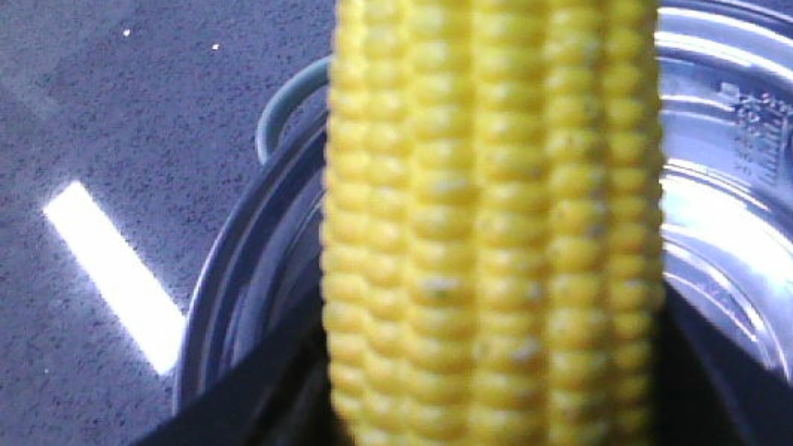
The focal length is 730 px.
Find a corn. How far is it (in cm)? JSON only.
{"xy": [492, 285], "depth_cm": 8.1}
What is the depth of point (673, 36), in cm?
26.7
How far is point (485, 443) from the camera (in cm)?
8.0
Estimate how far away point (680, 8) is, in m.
0.266
